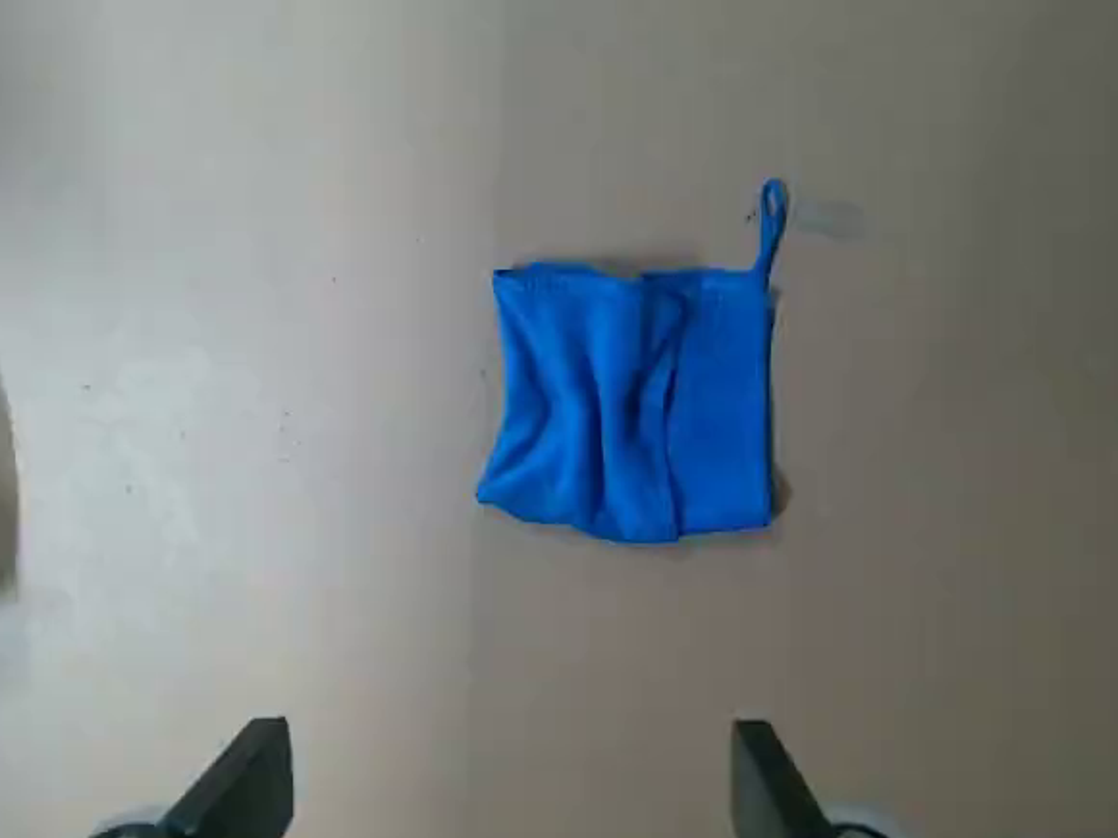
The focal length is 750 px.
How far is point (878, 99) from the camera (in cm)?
37.3
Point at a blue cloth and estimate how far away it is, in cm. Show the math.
Pixel: (635, 432)
Edges: (504, 352), (768, 364)
Apparent size = sqrt((768 - 504)^2 + (364 - 352)^2) = 264 px
Actual size: about 14.2 cm
Distance = focal length * actual size / apparent size = 750 * 14.2 / 264 = 40.3 cm
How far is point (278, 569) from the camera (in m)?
0.45
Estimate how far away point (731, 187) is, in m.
0.39
